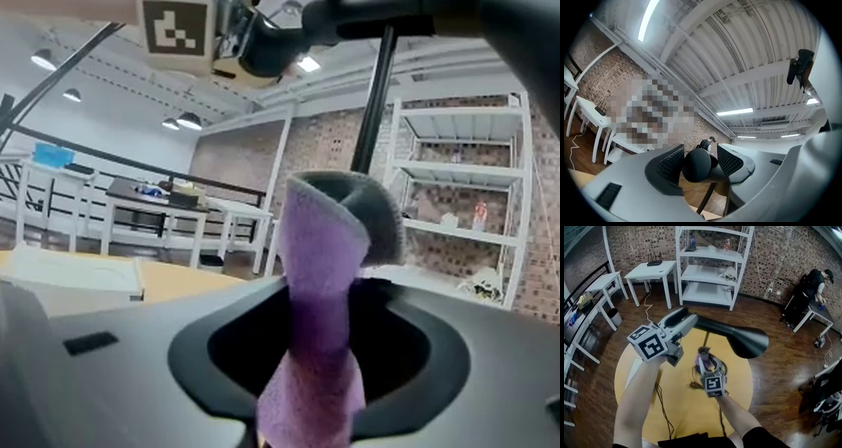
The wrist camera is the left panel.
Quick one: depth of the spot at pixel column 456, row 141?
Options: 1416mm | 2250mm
1416mm
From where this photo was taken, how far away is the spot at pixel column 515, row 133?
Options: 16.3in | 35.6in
35.6in
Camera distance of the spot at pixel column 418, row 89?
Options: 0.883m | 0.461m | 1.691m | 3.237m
1.691m
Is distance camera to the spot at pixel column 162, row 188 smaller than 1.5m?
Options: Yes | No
No
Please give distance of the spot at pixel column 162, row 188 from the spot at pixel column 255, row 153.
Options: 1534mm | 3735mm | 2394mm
2394mm
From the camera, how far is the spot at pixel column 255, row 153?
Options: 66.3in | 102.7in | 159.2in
159.2in
